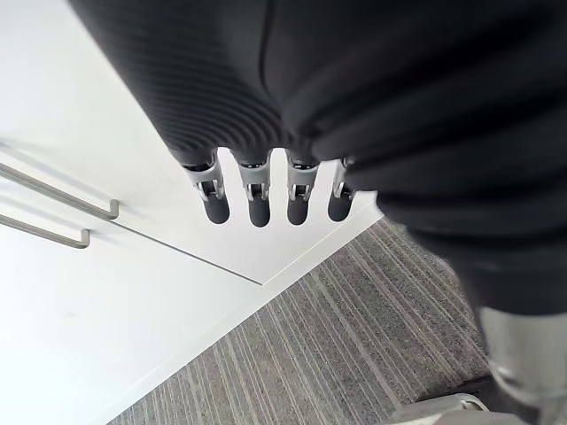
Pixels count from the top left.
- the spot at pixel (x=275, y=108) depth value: 2.7in.
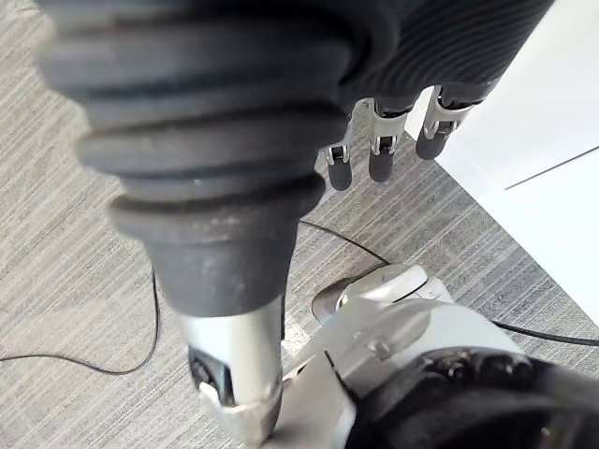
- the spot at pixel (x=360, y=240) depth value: 22.5in.
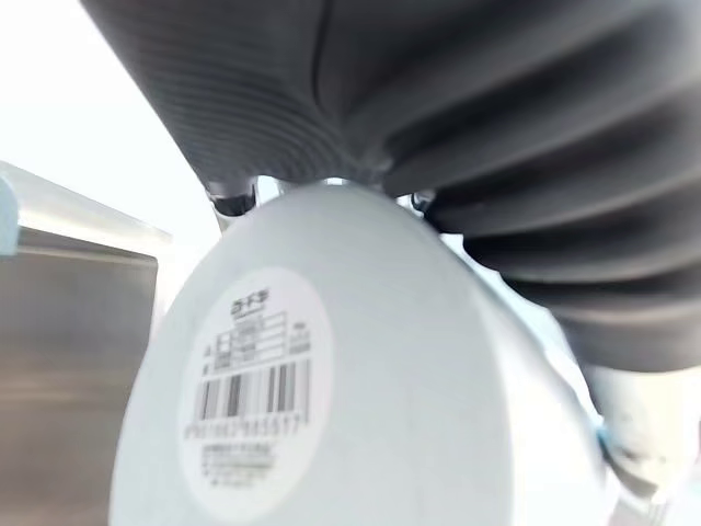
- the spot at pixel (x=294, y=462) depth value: 1.9in.
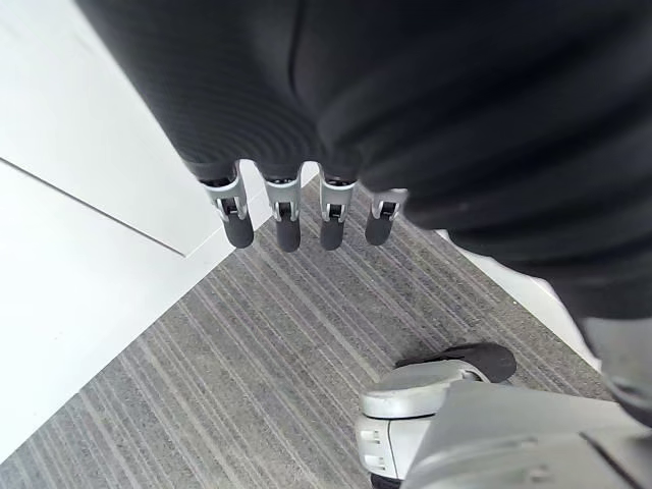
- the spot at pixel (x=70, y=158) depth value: 10.5in.
